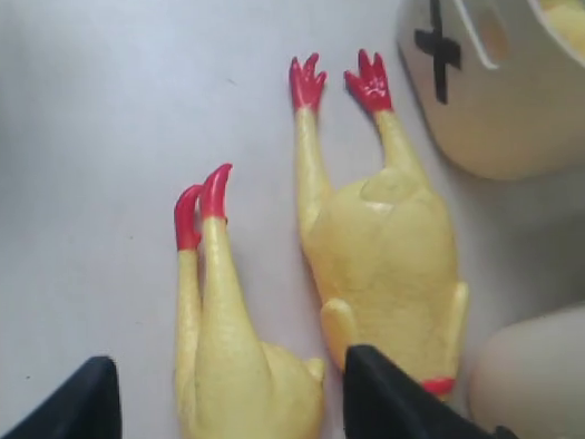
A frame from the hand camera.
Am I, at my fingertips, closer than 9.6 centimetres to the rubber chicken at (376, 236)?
No.

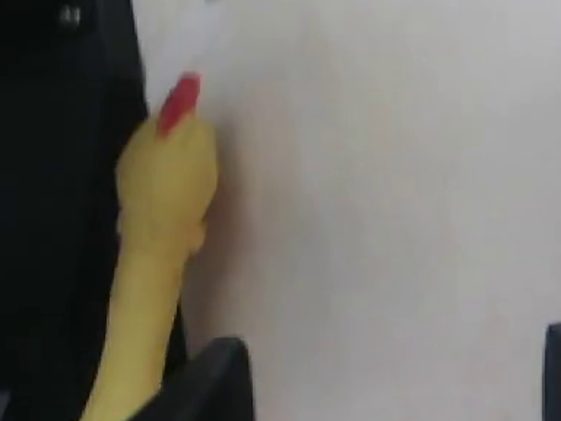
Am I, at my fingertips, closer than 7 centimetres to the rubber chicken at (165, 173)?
No.

